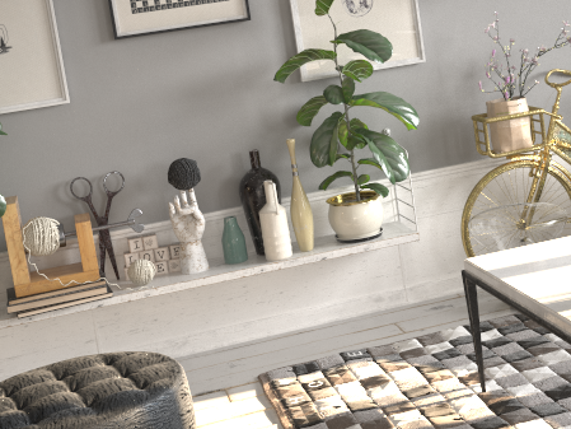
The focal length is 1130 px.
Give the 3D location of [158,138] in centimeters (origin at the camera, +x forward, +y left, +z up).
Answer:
(488, 54, 33)

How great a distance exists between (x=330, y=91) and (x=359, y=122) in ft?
1.08

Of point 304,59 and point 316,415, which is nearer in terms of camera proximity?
point 316,415

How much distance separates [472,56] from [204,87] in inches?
48.8

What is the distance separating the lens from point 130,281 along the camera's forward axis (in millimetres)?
4841

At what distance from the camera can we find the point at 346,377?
4.36 metres

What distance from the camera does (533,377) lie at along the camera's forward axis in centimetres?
405

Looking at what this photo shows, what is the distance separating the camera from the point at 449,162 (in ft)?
16.9

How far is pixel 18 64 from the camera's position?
15.4 feet

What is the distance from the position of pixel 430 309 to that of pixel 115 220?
4.72ft

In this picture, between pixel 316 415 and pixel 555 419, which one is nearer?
pixel 555 419

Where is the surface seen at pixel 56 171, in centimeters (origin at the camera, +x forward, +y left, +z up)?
(482, 95, 19)

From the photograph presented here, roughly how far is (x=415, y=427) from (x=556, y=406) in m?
0.48

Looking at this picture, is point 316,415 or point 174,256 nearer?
point 316,415

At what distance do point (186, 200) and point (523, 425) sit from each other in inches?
70.5

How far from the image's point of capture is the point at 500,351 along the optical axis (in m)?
4.35

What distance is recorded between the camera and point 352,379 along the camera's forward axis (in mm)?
4335

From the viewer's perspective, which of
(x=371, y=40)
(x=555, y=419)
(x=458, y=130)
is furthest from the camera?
(x=458, y=130)

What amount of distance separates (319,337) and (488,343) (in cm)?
81

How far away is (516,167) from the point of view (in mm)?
5009

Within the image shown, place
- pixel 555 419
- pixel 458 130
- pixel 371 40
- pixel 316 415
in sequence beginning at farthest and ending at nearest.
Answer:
1. pixel 458 130
2. pixel 371 40
3. pixel 316 415
4. pixel 555 419

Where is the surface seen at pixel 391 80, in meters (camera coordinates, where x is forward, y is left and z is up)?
(5.04, -0.47, 0.60)

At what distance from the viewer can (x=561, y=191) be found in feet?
17.4
